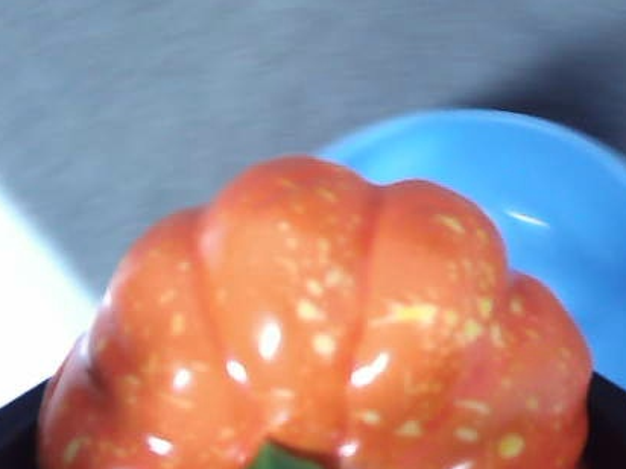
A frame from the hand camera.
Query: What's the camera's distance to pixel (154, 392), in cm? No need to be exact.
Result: approximately 8 cm
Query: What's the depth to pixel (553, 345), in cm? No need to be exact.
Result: approximately 9 cm
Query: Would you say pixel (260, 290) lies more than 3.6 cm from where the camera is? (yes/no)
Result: yes
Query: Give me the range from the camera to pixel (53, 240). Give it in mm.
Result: approximately 252 mm
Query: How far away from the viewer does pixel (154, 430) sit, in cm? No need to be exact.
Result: approximately 8 cm
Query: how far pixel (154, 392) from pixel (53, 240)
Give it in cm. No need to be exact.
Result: approximately 19 cm
